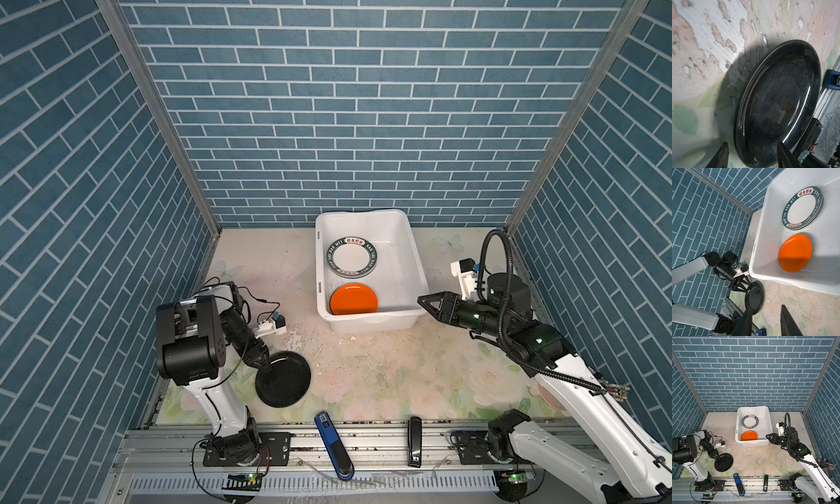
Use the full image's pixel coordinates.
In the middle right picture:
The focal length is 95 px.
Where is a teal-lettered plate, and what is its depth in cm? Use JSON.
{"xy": [802, 208], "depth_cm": 41.9}
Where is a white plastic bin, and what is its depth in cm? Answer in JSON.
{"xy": [809, 287], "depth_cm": 18.8}
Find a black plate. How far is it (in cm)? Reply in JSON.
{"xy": [753, 295], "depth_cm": 51.4}
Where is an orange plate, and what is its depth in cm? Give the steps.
Position in the image: (795, 253)
Opposite edges: (786, 271), (804, 235)
Size in the image = √((804 − 786)² + (271 − 235)²) = 40 px
Real size ≈ 15.1 cm
Distance from the camera = focal length × real size ÷ size in the image = 95 × 15.1 ÷ 40 = 35.9 cm
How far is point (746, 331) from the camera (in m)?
0.068
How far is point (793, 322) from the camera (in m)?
0.071
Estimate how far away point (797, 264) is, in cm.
36.7
